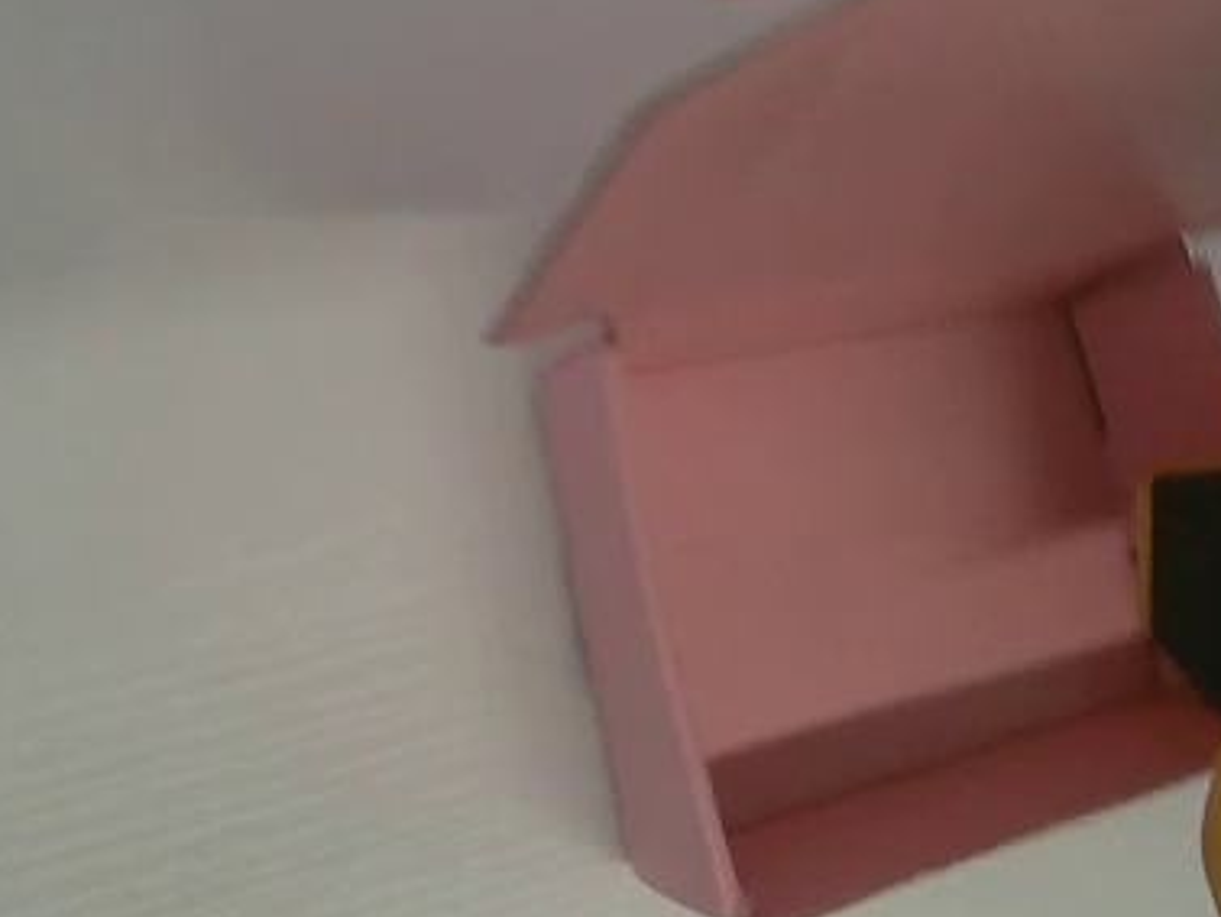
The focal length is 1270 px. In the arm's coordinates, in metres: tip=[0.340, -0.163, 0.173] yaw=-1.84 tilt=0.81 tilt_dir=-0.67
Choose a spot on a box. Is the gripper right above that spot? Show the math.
Box: at (889, 523)
Going straight down, the gripper lands at: (225, 730)
Error right in the image ≈ 0.147 m
Error up in the image ≈ 0.044 m
Image right, in the arm's axes = (cos(yaw), sin(yaw)) = (cos(-1.84), sin(-1.84)) = (-0.266, -0.964)
Image up, in the arm's axes = (-sin(yaw), cos(yaw)) = (0.964, -0.266)
Move = error right × image right + error up × image up = 0.147 × (-0.266, -0.964) + 0.044 × (0.964, -0.266) = (0.003, -0.153) m
Goal = tip + move = (0.340, -0.163) + (0.003, -0.153) = (0.343, -0.316) m
Distance to move = √(0.003² + (-0.153)²) = 0.153 m
Lined up (within 0.02 m)? 0.153 ≥ 0.02, so no
